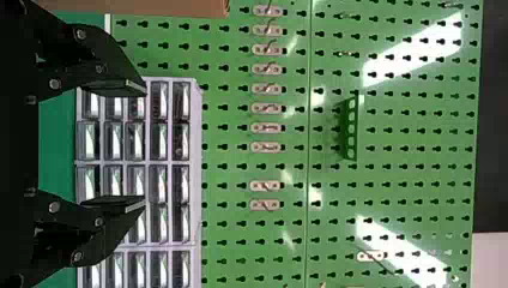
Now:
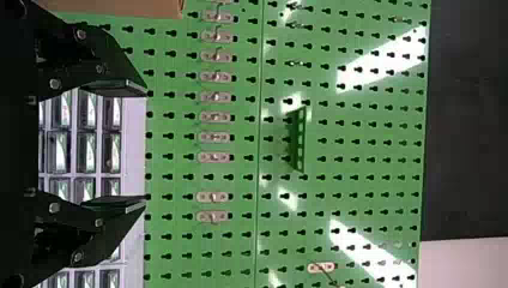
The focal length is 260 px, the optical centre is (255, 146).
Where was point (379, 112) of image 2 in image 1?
[428, 100]
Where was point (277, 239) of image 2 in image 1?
[327, 227]
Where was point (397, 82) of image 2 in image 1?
[447, 69]
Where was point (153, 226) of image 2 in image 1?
[210, 213]
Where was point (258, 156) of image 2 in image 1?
[308, 146]
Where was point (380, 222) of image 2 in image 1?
[430, 212]
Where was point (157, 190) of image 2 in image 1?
[213, 179]
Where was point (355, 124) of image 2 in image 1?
[404, 113]
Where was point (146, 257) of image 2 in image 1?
[204, 243]
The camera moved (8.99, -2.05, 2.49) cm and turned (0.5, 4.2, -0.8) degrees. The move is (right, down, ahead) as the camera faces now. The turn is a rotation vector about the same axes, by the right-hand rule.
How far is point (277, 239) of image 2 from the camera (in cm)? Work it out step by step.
Same point in image 1: (327, 227)
Lens distortion: small
Without the rotation = (327, 227) rotated by (-0.5, -4.2, 0.8) degrees = (306, 229)
Parallax in x = 306 - 277 = 29 px
Pixels from centre = 306 - 255 = 51 px
Depth = (focal length × move right - pixels from centre × move ahead) / parallax = (260 × 8.99 - 51 × 2.49) / 29 = (2337.4 - 126.99) / 29 = 2210.41 / 29 = 76.2 cm
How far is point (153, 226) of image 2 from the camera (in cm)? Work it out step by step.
Same point in image 1: (210, 213)
Lens distortion: small
Without the rotation = (210, 213) rotated by (-0.5, -4.2, 0.8) degrees = (189, 216)
Parallax in x = 189 - 153 = 36 px
Pixels from centre = 189 - 255 = -66 px
Depth = (focal length × move right - pixels from centre × move ahead) / parallax = (260 × 8.99 - (-66) × 2.49) / 36 = (2337.4 - (-164.34)) / 36 = 2501.74 / 36 = 69.5 cm
